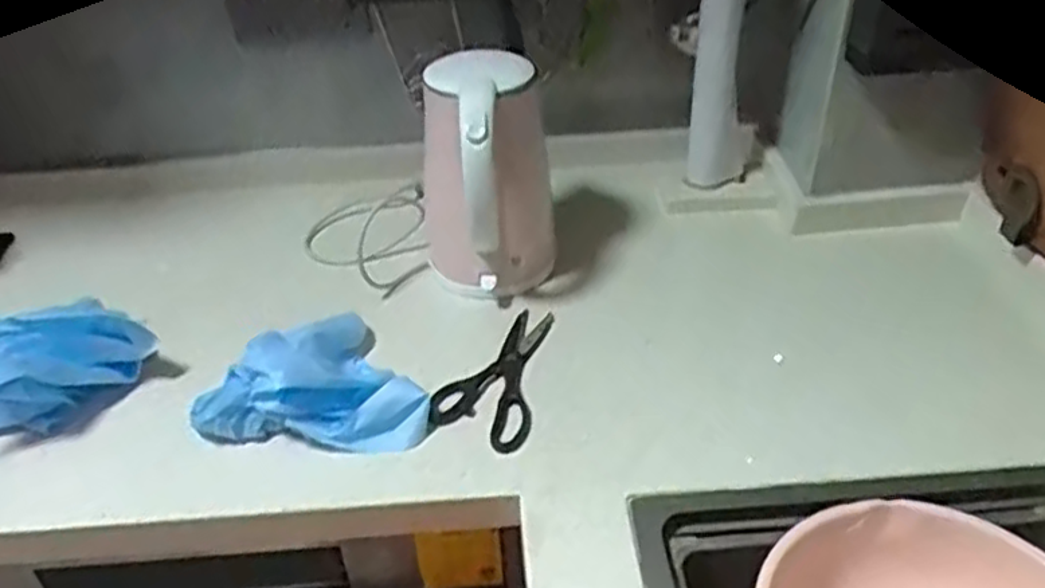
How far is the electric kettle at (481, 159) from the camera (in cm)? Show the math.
Edge pixels: (474, 49), (496, 296)
Real size parallel to the image plane ≈ 28.4 cm
Size in the image = sqrt((496 - 474)^2 + (296 - 49)^2) = 248 px
Focal length ≈ 830 px
Depth = focal length * real size / size in the image = 830 * 28.4 / 248 = 95.0 cm
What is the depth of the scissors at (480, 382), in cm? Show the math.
Edge pixels: (525, 309), (495, 450)
Real size parallel to the image plane ≈ 15.5 cm
Size in the image = sqrt((525 - 495)^2 + (450 - 309)^2) = 144 px
Depth = focal length * real size / size in the image = 830 * 15.5 / 144 = 89.3 cm
